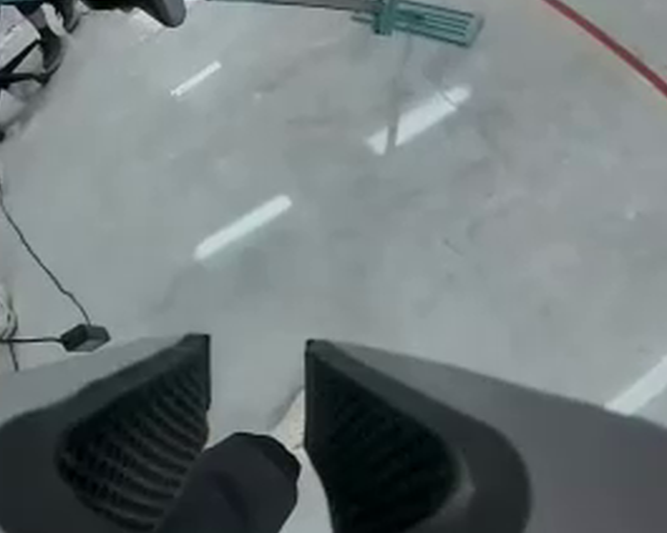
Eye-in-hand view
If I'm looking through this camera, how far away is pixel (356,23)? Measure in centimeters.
88.4 centimeters
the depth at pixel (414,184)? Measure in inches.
30.0 inches
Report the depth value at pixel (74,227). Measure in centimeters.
99.9 centimeters
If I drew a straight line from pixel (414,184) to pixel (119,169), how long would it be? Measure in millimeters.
856 millimeters
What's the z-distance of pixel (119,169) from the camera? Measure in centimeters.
100.7 centimeters
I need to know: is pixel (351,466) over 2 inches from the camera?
yes
